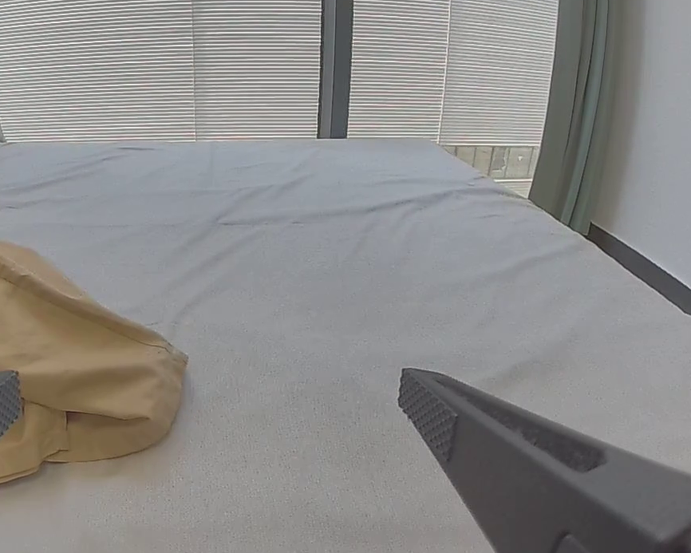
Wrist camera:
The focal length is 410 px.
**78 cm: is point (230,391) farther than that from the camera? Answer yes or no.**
no

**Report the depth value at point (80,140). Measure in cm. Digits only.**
126.5

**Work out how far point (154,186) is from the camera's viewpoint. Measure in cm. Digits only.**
90.3

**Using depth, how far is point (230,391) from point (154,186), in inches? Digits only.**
25.9

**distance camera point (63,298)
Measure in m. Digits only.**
0.308

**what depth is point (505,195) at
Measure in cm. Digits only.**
111.2

